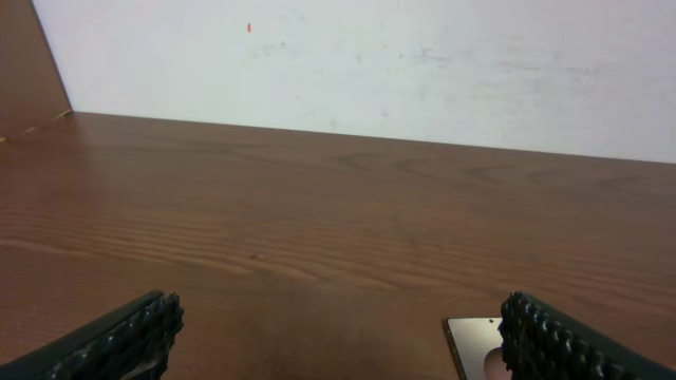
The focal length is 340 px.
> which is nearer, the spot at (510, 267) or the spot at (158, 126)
the spot at (510, 267)
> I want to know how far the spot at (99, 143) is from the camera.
approximately 54.7 cm
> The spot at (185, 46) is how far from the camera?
approximately 57.2 cm
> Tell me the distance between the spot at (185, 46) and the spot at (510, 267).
approximately 58.4 cm
